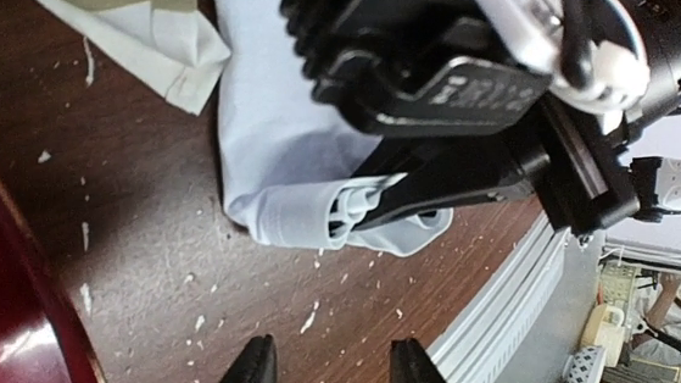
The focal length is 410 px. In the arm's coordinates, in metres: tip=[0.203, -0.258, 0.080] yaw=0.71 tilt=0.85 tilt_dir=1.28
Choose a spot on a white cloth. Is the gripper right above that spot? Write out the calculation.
White cloth: pixel (291, 154)
Going straight down, the gripper lands at: (205, 278)
Gap right in the image ≈ 0.039 m
Gap up in the image ≈ 0.047 m
Image right, in the arm's axes = (cos(yaw), sin(yaw)) = (cos(0.71), sin(0.71)) = (0.758, 0.652)
Image up, in the arm's axes = (-sin(yaw), cos(yaw)) = (-0.652, 0.758)
Move = gap right * image right + gap up * image up = 0.039 * (0.758, 0.652) + 0.047 * (-0.652, 0.758) = (-0.001, 0.061) m
Goal = tip + move = (0.203, -0.258) + (-0.001, 0.061) = (0.202, -0.197) m
Length of the move = sqrt((-0.001)^2 + 0.061^2) = 0.061 m
Lined up (within 0.02 m)? 0.061 >= 0.02, so no
